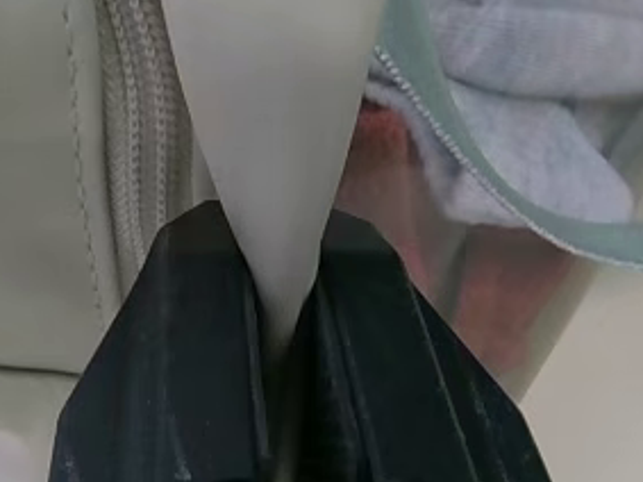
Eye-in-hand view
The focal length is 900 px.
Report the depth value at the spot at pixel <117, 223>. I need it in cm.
The camera is 10.4 cm from the spot at pixel <117, 223>.
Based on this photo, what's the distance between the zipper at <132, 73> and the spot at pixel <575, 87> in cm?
I'd say 13.0 cm.
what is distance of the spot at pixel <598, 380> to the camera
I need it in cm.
Roughly 20.6 cm from the viewpoint.
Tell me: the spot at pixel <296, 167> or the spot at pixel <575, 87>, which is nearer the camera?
The spot at pixel <296, 167> is closer to the camera.
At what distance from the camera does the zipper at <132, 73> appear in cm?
Approximately 9.0 cm.
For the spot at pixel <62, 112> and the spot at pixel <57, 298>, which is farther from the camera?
The farther one is the spot at pixel <57, 298>.
